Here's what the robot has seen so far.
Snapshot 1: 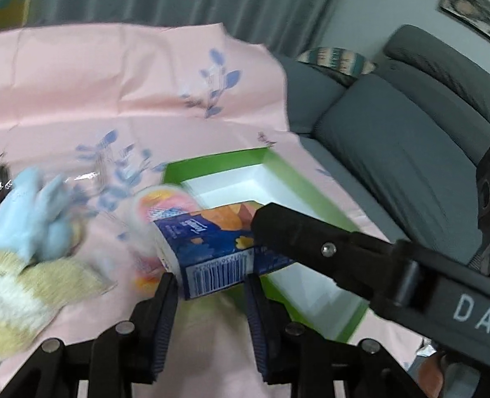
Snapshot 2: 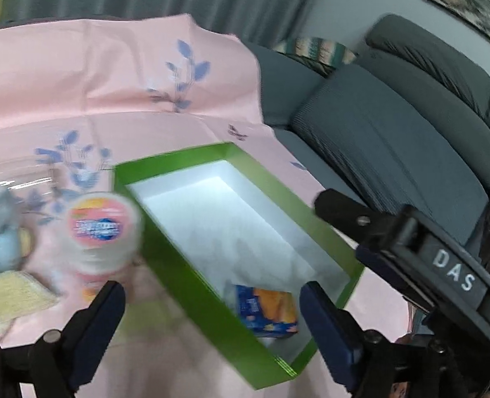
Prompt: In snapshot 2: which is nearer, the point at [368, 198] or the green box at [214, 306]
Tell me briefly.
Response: It looks like the green box at [214, 306] is nearer.

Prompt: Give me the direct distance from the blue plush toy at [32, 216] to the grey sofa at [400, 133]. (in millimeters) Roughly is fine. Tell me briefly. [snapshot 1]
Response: 875 millimeters

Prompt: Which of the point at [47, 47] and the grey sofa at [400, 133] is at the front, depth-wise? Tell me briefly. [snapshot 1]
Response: the point at [47, 47]

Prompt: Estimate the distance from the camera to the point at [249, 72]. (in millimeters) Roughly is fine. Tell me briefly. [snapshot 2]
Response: About 655 millimeters.

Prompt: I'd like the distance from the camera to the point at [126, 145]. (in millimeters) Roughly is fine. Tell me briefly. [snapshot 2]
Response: 396 millimeters from the camera.

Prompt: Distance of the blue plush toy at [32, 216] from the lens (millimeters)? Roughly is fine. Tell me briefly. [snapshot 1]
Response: I'd say 155 millimeters.

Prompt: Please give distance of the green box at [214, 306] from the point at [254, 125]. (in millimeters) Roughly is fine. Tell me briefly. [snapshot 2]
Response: Looks like 576 millimeters.

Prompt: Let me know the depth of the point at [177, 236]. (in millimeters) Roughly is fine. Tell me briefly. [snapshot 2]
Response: The depth is 303 millimeters.

